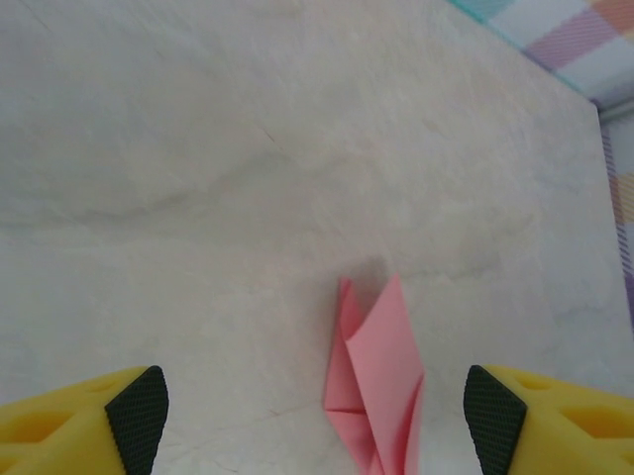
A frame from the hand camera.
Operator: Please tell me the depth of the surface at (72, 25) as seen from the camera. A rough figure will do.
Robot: 23 centimetres
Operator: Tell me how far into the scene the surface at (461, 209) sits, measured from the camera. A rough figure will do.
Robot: 40 centimetres
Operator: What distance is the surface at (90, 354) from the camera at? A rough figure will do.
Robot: 20 centimetres
